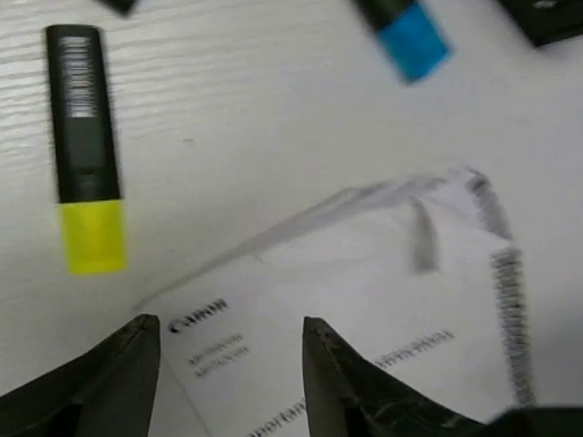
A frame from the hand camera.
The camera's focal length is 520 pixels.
Operator: Estimate how much forward motion is left before the fingertips draw even with the yellow cap. I need it in centimetres.
Robot: 7.4 cm.
Operator: Give the horizontal offset in the image from the fingertips to the yellow cap. I need it in centimetres.
Robot: Left 6.3 cm.
